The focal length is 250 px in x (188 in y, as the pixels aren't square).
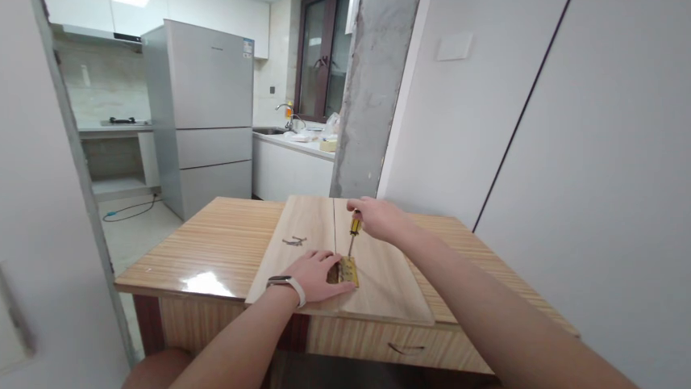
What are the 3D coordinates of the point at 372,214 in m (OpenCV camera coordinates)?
(0.044, 0.042, 0.458)

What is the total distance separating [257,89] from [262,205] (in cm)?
240.4

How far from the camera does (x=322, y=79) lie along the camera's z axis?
203.9cm

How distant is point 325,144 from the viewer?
54.30 inches

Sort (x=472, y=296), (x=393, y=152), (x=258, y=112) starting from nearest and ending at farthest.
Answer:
(x=472, y=296), (x=393, y=152), (x=258, y=112)

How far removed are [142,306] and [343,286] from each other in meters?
0.448

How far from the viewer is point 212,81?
4.358 ft

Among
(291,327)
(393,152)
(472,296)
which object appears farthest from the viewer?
(393,152)

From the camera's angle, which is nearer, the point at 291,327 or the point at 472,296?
the point at 472,296

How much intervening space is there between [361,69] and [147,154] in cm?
206.9

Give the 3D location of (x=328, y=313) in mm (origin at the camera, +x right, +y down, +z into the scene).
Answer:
(-34, 273, 501)

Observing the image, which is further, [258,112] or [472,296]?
[258,112]

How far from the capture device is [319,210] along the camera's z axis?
0.866 metres

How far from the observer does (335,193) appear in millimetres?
1315

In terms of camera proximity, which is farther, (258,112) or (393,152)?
(258,112)

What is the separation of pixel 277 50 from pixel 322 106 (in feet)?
2.871

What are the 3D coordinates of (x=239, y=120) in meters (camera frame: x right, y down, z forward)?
(-0.725, -0.666, 1.566)

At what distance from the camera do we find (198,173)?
5.446 feet

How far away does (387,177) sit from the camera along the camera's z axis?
107.5cm

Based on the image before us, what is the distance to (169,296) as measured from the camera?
531 millimetres

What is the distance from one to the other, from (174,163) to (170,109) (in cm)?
49.5

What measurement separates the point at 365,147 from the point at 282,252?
2.178 feet

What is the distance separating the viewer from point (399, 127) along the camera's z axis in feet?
3.132
